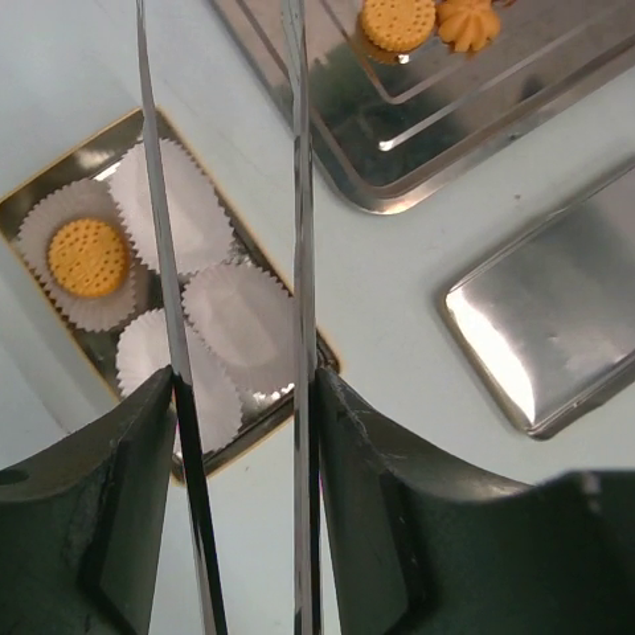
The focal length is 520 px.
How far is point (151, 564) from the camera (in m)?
0.113
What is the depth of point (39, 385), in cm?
32.3
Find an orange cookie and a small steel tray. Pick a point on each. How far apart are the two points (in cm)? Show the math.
Orange cookie: at (89, 252), depth ≈ 31.5 cm
Small steel tray: at (94, 159), depth ≈ 30.2 cm
Difference across the image ≈ 5.3 cm
Depth difference = 31.5 - 30.2 = 1.3 cm
Straight-line distance = √(difference across the image² + depth difference²) = √(5.3² + 1.3²) = 5.5 cm
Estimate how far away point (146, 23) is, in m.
0.340
